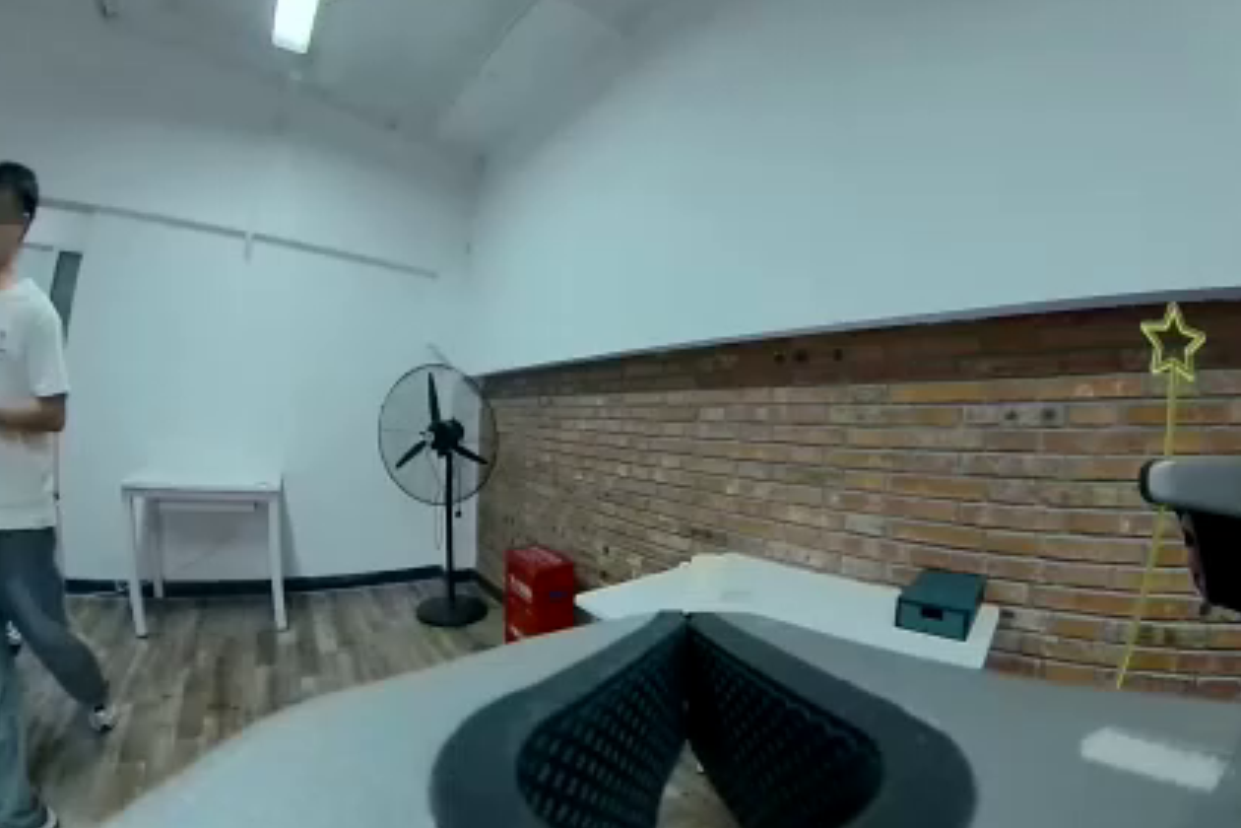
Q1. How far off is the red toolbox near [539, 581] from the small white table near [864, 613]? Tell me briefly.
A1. That's roughly 1348 mm.

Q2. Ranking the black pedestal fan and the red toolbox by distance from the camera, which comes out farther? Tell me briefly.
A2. The black pedestal fan, I'd say.

